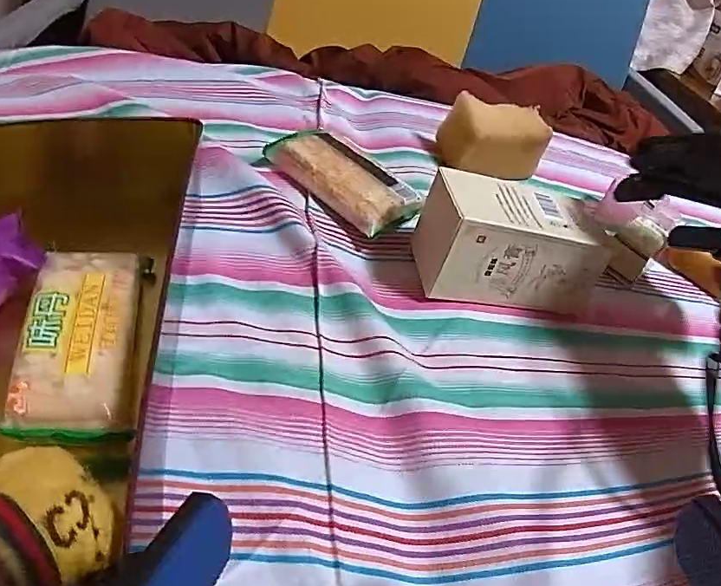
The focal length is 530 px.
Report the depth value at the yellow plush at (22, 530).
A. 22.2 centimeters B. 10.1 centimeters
B
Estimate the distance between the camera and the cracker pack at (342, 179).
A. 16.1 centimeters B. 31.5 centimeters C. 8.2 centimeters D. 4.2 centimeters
B
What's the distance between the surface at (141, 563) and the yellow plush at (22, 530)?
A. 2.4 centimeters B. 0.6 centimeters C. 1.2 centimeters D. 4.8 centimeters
D
